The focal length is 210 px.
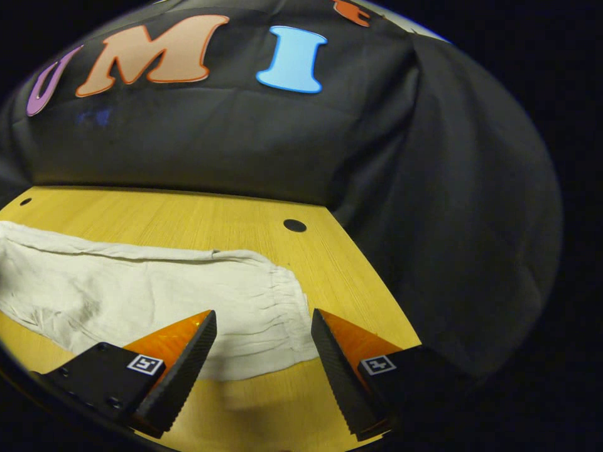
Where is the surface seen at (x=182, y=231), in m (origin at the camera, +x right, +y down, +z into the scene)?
(-0.207, 0.011, 0.306)

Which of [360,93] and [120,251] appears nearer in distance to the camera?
[120,251]

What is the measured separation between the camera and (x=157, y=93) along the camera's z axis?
249mm

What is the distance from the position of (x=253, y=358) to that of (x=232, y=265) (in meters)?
0.148

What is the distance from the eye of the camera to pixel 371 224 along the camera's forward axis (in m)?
0.679

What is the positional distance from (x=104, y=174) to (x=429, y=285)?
3.222ft

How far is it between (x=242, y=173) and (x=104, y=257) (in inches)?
14.56

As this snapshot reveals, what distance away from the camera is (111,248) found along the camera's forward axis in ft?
0.614

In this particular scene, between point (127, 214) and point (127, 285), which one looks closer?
point (127, 285)

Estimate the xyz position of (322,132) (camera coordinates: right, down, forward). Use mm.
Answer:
(61, -257, 443)

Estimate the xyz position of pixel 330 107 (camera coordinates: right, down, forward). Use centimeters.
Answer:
(8.5, -32.1, 40.4)

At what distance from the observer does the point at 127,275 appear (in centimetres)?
16.8

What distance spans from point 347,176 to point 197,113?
44.4 centimetres

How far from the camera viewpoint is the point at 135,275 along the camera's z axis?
17.5 centimetres

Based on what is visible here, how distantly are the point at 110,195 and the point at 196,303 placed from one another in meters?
0.439

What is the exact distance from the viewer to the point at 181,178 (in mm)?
417

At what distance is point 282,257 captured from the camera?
326 mm

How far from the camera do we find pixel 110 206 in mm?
292

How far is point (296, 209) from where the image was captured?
53.2cm

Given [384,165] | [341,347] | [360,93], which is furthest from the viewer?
[384,165]

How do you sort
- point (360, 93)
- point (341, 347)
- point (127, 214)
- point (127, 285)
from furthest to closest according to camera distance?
point (360, 93), point (127, 214), point (127, 285), point (341, 347)

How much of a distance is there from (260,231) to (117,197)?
1.254ft
